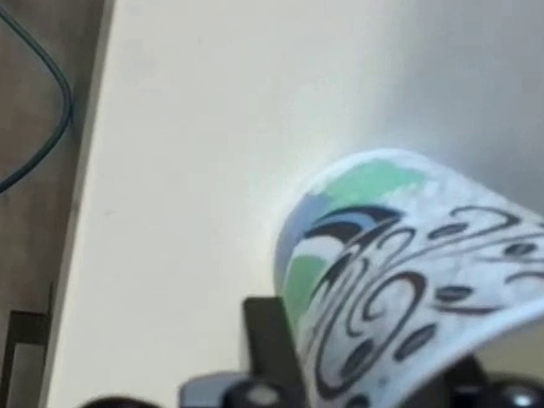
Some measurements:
[request] From the camera, how far is the spot at pixel (222, 184), in cm?
[reply] 23.4
[request] The spot at pixel (536, 392) — depth, in cm?
[reply] 13.1
[request] How far does the camera sit from the spot at pixel (185, 278), in cm?
[reply] 24.2
[request] I need to know: is the spot at pixel (31, 129) nearer the camera than the spot at pixel (54, 376) is?
[reply] nope
[request] What distance separates the spot at pixel (1, 90) from the camera, in cm?
[reply] 110.7
[request] What distance is the spot at pixel (189, 364) from the camera at, in cm?
[reply] 25.3
[request] The spot at pixel (536, 392) from the spot at pixel (189, 364), distance, in cm?
[reply] 13.7
